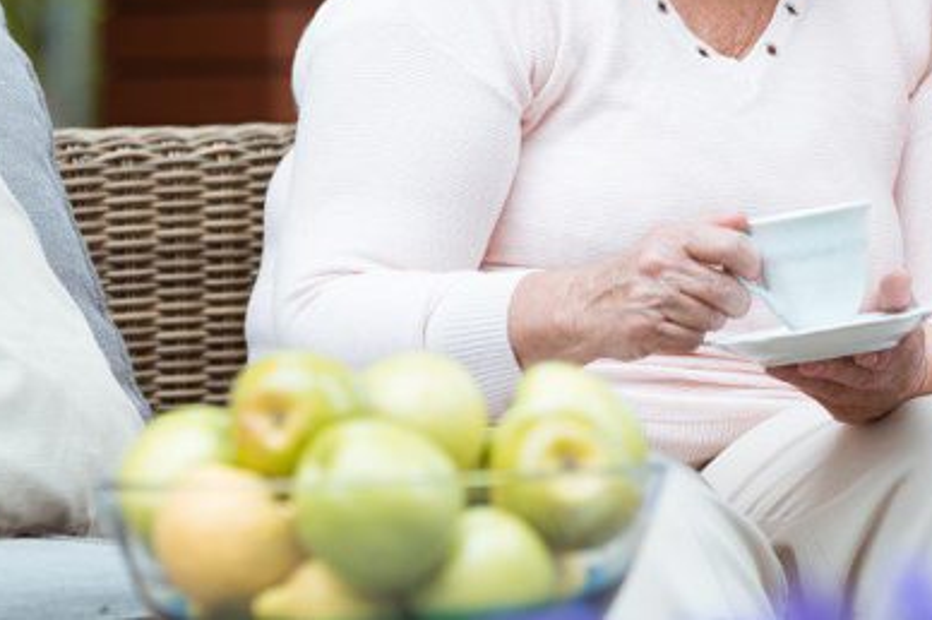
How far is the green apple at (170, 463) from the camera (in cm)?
268.3
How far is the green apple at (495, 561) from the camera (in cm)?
262.4
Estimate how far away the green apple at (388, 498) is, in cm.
260.8
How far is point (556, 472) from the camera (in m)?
2.674
